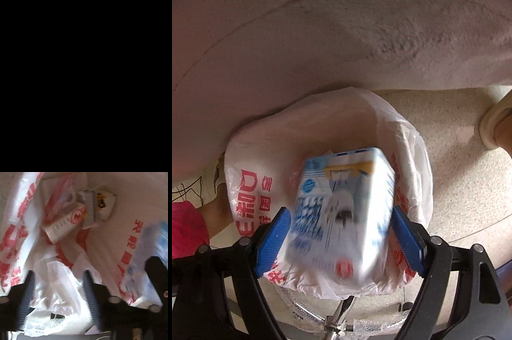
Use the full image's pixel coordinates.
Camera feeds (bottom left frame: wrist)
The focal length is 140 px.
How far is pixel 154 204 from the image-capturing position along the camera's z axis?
0.20m

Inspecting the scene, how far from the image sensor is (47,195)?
239 mm

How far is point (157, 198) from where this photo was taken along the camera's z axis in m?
0.18

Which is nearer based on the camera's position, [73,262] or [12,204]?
[12,204]

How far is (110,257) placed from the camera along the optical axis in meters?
0.29

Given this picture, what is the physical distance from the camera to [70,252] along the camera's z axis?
28.4 cm

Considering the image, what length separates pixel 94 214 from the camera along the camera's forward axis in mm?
302

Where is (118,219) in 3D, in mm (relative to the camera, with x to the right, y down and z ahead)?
(77, -78, 294)

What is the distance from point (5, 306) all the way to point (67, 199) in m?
0.23

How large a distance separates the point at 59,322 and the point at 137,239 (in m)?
0.41

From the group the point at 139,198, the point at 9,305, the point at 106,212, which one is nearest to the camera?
the point at 9,305

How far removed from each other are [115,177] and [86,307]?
0.703 feet

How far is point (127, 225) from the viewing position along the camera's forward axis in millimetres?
273

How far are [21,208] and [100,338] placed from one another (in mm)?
923

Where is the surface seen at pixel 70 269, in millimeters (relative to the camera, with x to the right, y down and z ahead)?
(-22, 23, 241)

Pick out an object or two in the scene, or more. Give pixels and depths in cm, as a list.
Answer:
- red snack wrapper (60, 199): 24.7 cm
- bag among small cartons (66, 224): 26.7 cm

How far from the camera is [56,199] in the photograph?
0.25 metres

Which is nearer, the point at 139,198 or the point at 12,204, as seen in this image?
the point at 12,204
